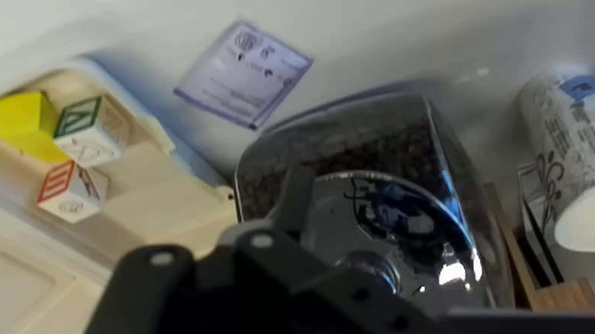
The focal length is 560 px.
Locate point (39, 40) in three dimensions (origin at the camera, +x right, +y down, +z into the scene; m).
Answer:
(-0.151, -0.076, 0.343)

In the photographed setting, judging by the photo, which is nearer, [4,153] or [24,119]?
[24,119]

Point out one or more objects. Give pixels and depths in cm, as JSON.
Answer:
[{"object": "paper cup", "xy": [574, 158], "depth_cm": 33.6}]

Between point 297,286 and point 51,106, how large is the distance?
32.6cm

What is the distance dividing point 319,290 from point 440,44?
0.995 feet

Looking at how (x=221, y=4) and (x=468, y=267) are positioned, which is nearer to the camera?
(x=468, y=267)

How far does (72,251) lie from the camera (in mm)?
466

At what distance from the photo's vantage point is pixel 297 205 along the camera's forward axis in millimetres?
133

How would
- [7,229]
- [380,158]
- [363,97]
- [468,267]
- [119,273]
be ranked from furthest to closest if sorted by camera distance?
[7,229], [363,97], [380,158], [468,267], [119,273]

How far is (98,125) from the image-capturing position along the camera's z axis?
35.8cm

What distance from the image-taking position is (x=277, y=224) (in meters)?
0.127

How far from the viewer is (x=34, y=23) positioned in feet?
1.094

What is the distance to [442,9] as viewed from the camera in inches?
13.41

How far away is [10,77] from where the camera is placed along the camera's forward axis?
1.133ft

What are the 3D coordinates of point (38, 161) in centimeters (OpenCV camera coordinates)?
(-18.5, -0.5, 42.4)

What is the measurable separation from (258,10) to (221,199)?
0.194 m

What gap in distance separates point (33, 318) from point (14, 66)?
0.281 meters

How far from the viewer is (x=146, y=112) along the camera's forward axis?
1.163 feet
